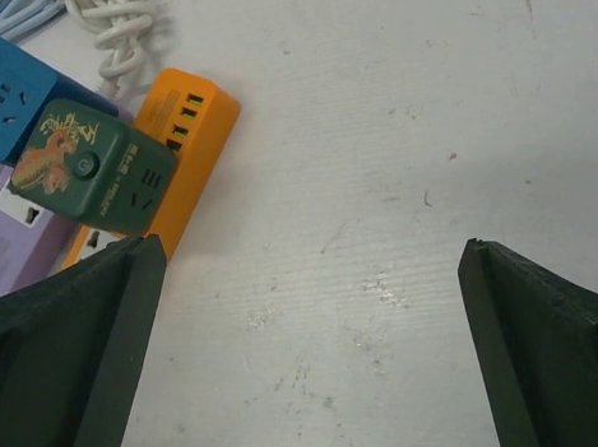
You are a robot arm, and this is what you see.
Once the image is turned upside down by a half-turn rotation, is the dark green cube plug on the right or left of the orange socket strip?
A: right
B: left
A
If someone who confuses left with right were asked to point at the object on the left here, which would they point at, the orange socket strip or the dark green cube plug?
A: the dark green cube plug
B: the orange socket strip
B
